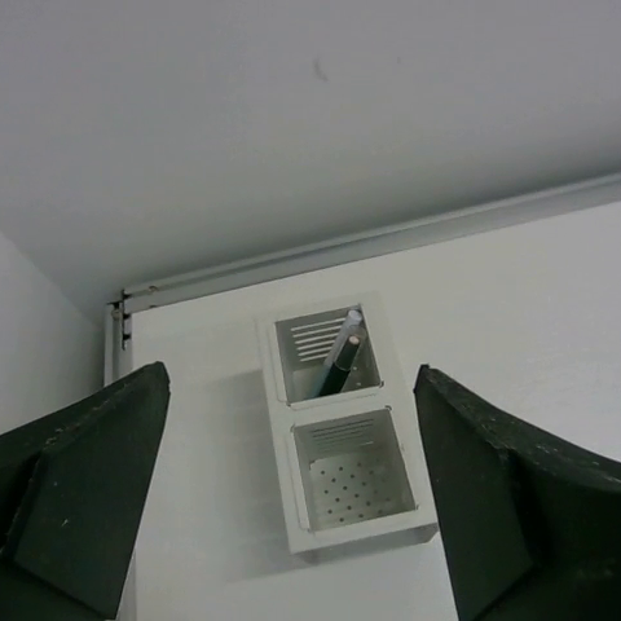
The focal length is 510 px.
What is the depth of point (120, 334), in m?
0.616
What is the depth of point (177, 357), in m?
0.571
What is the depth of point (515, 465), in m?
0.077
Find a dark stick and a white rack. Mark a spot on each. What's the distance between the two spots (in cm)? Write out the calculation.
Dark stick: pixel (342, 364), depth ≈ 43.0 cm
White rack: pixel (361, 531), depth ≈ 33.5 cm
Gap across the image ≈ 10.1 cm
Depth gap = 43.0 - 33.5 = 9.5 cm
Distance = sqrt(gap across the image^2 + depth gap^2) = sqrt(10.1^2 + 9.5^2) = 13.9 cm
